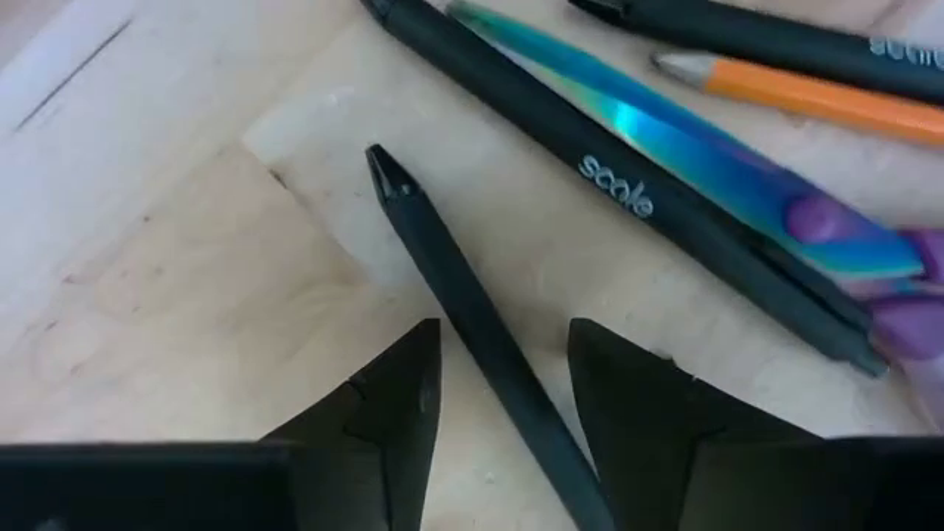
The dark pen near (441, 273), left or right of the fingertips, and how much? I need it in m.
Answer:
left: 0.016 metres
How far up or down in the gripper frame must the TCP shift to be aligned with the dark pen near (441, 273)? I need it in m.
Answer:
up: 0.020 metres
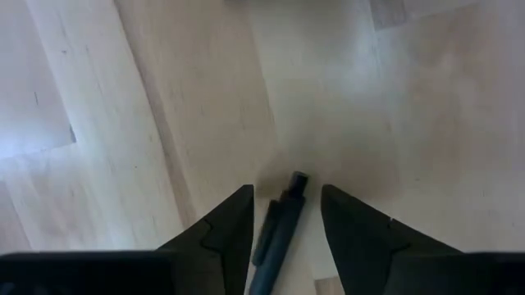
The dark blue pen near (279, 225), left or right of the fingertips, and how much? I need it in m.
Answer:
left: 0.005 metres
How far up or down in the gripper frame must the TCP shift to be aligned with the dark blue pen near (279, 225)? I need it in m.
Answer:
down: 0.006 metres
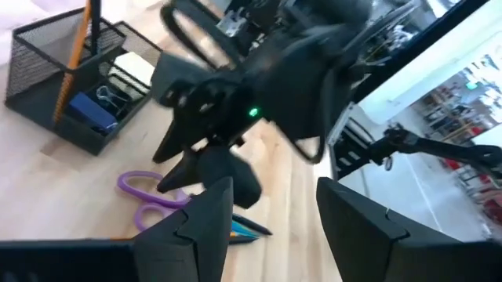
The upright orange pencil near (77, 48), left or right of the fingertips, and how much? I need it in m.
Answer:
left: 0.203 metres
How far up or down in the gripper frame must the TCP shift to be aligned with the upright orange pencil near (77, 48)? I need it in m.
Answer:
up: 0.060 metres
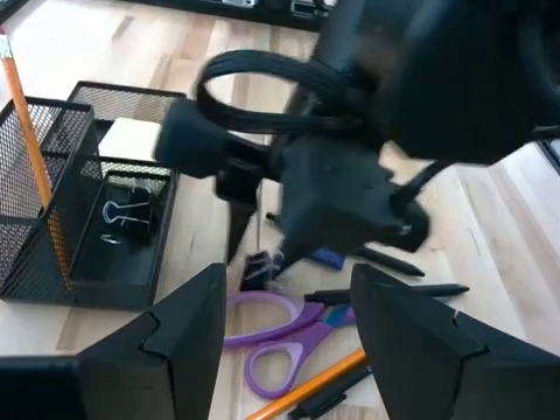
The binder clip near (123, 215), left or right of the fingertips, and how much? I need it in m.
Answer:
left: 0.117 metres
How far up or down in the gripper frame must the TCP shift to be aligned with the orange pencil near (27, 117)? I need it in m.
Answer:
up: 0.032 metres
